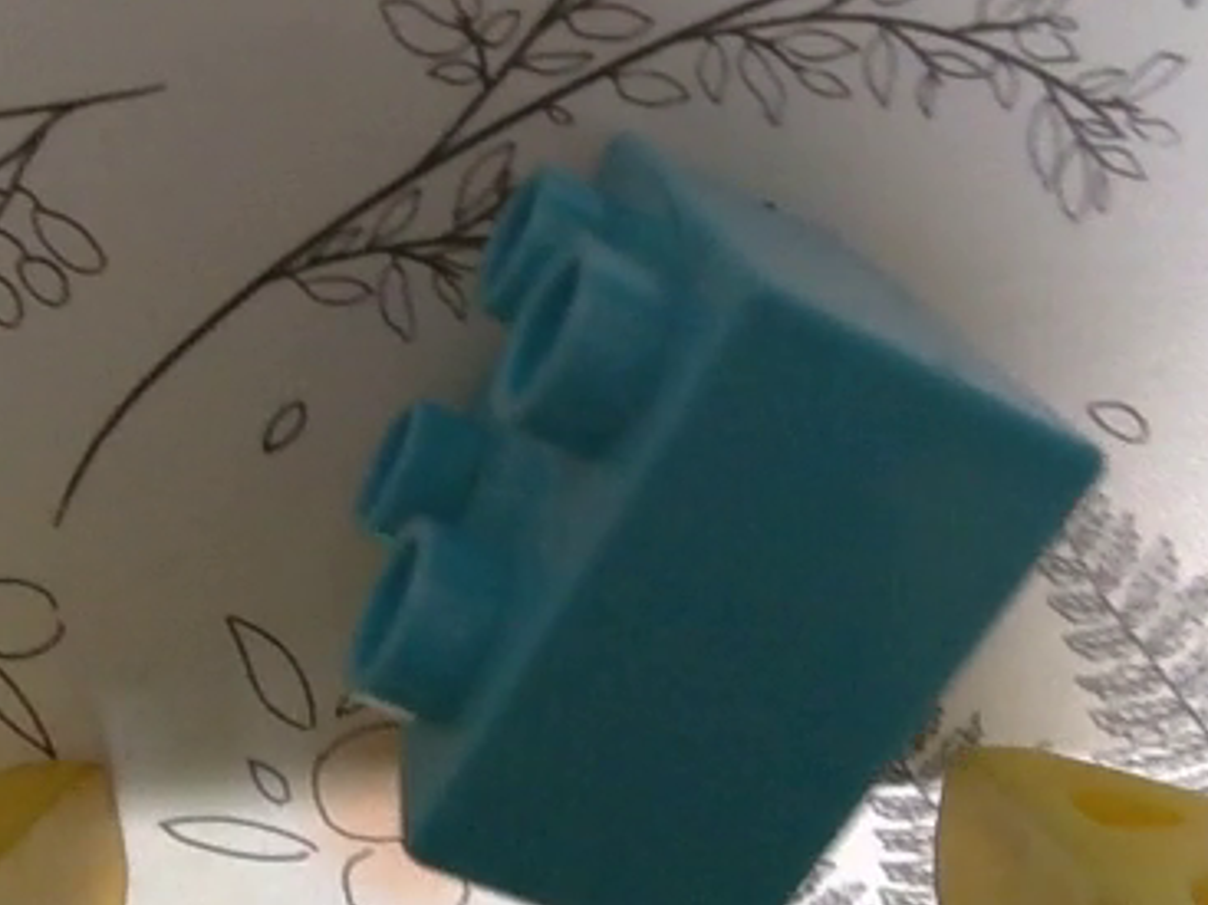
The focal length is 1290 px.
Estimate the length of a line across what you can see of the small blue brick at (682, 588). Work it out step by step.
Real size ≈ 3.2 cm
Opposite edges: (421, 404), (905, 745)
Size in pixels = √((905 - 421)² + (745 - 404)²) = 592 px
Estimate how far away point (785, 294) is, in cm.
5.1
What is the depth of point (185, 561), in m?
0.087
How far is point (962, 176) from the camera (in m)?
0.083
